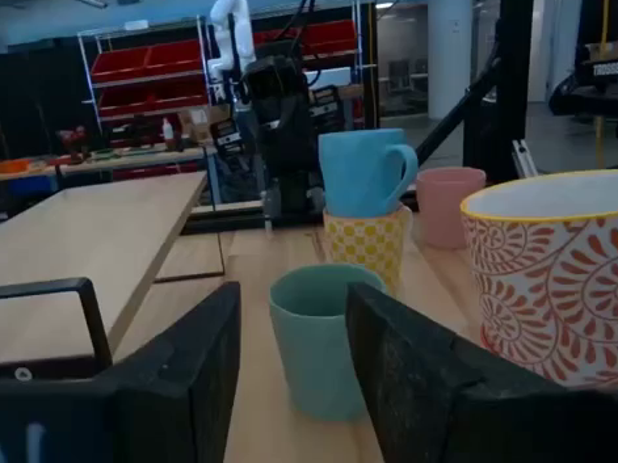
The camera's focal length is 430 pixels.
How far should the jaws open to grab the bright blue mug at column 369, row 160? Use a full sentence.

From the image, the width of the bright blue mug at column 369, row 160 is estimated at 8.7 centimetres.

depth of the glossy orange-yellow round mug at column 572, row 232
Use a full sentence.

Measured from the camera, the glossy orange-yellow round mug at column 572, row 232 is 16.3 centimetres away.

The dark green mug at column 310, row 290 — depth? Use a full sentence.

The camera sees the dark green mug at column 310, row 290 at a depth of 33.6 centimetres.

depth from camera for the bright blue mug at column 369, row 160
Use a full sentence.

Relative to the camera, the bright blue mug at column 369, row 160 sits at a depth of 39.1 centimetres.

